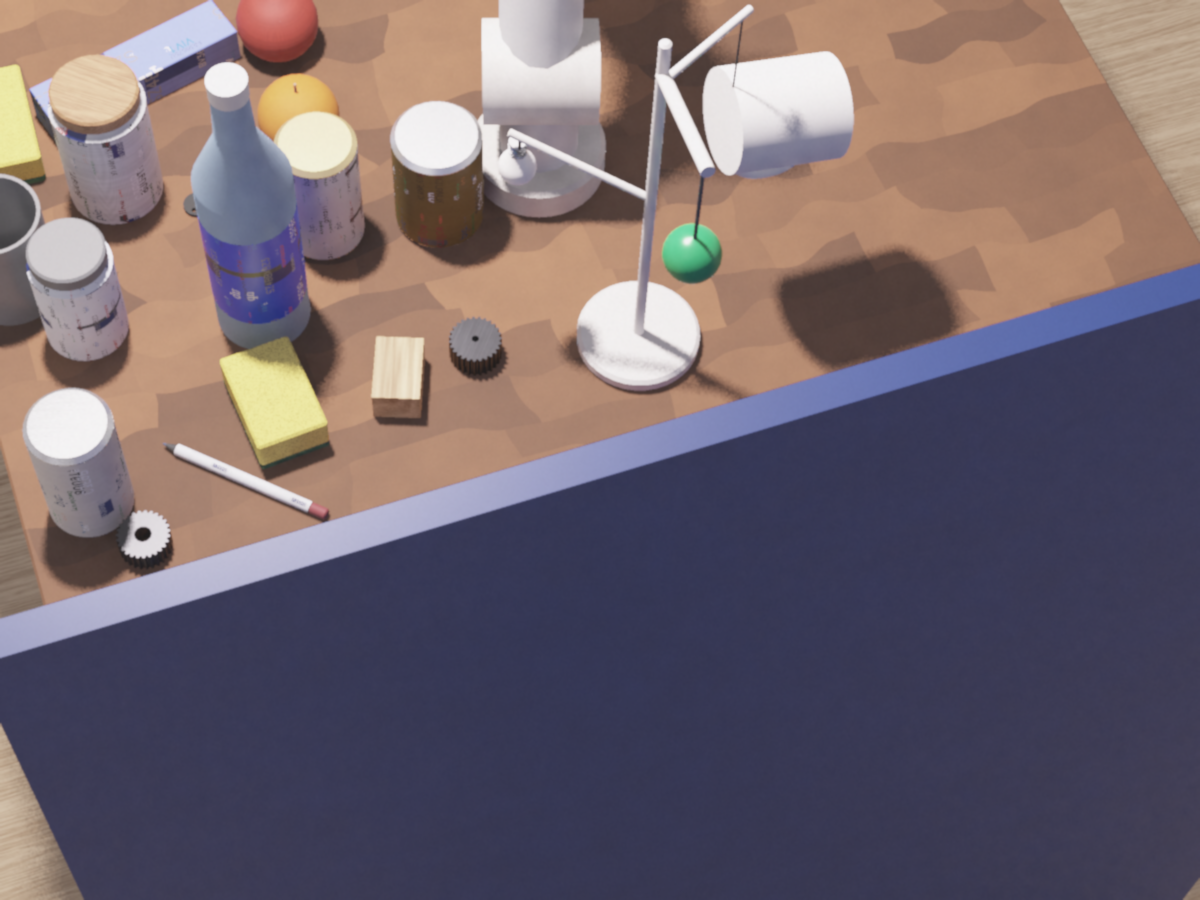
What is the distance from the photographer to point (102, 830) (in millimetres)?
1332

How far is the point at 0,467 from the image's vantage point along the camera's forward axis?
2867 millimetres

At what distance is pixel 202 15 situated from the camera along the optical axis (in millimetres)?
2029

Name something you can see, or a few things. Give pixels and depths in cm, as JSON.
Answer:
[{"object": "sponge", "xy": [275, 402], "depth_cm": 184.1}, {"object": "can", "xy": [437, 174], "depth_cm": 186.8}]

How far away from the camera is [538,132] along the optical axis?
1.913m

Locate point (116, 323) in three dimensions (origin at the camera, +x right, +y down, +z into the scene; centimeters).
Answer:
(-38.5, -10.1, 187.2)

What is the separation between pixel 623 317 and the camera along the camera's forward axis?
6.292 ft

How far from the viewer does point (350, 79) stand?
6.712ft

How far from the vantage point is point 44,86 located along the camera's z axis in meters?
1.985

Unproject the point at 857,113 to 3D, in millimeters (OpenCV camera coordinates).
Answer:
(224, -293, 2047)

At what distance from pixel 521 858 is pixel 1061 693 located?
0.422 meters

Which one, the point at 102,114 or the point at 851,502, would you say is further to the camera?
the point at 102,114

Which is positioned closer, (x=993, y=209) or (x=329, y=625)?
(x=329, y=625)

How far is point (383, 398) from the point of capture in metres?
1.855

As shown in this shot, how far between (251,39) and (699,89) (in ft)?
1.278

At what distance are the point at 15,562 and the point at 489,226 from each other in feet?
3.530

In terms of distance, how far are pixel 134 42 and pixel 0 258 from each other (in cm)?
28.0

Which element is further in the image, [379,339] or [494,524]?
[379,339]
